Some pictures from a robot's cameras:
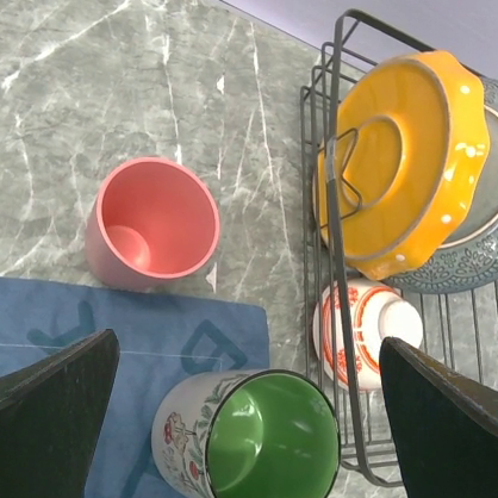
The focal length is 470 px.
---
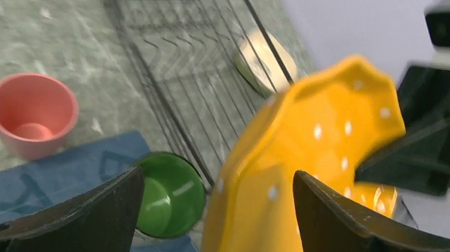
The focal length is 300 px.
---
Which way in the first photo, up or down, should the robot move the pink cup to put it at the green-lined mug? Down.
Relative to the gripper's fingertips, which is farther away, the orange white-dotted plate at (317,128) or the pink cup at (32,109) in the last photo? The pink cup.
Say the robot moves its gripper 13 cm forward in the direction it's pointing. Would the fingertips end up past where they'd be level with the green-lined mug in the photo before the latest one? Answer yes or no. Yes.
